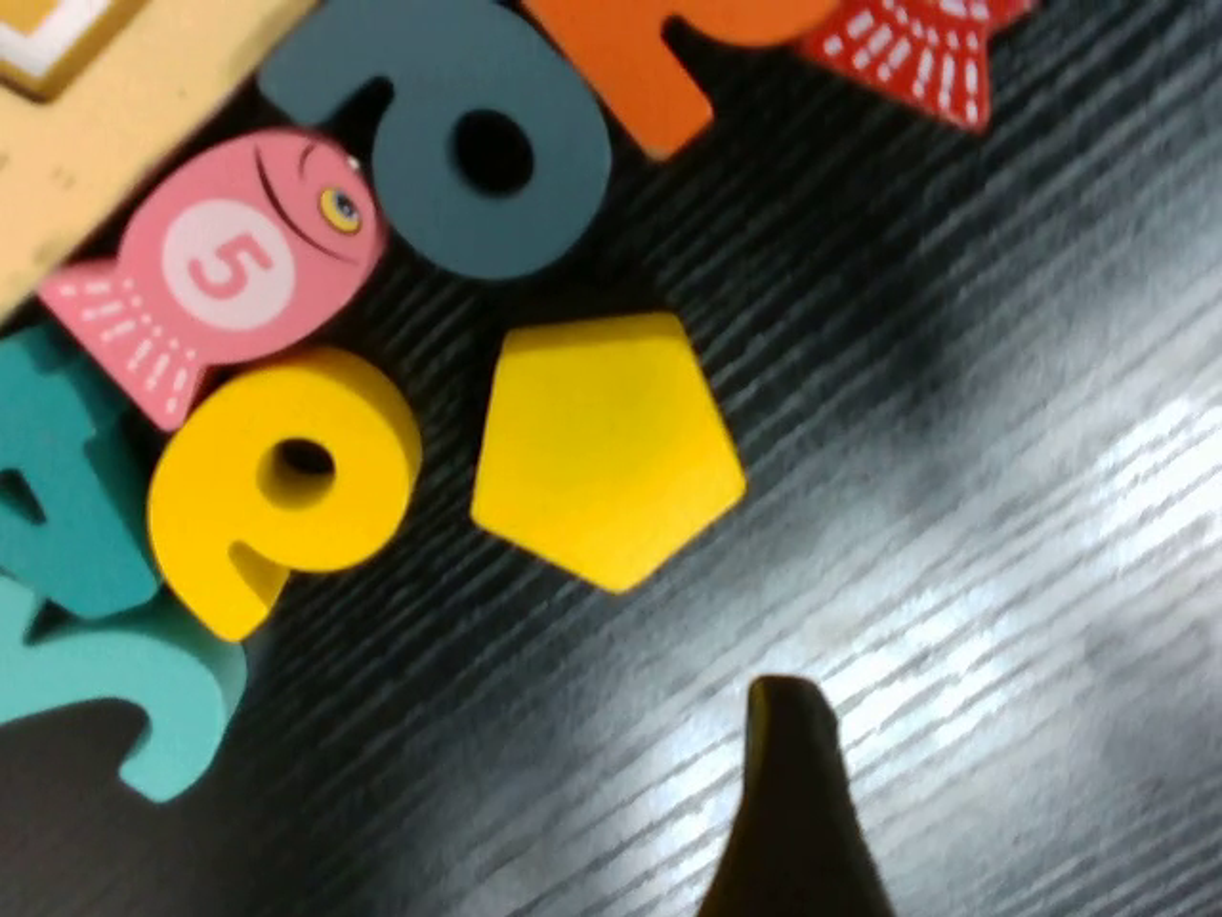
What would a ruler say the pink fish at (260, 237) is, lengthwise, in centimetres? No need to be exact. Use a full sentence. Measured along its longest side, the pink fish at (260, 237) is about 4 cm.
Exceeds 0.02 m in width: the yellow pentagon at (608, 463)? yes
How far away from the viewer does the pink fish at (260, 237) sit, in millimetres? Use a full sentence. The pink fish at (260, 237) lies at roughly 138 mm from the camera.
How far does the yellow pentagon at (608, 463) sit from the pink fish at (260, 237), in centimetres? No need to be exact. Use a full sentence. The pink fish at (260, 237) and the yellow pentagon at (608, 463) are 5 cm apart.
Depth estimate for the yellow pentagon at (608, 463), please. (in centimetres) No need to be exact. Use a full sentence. The yellow pentagon at (608, 463) is at a depth of 15 cm.
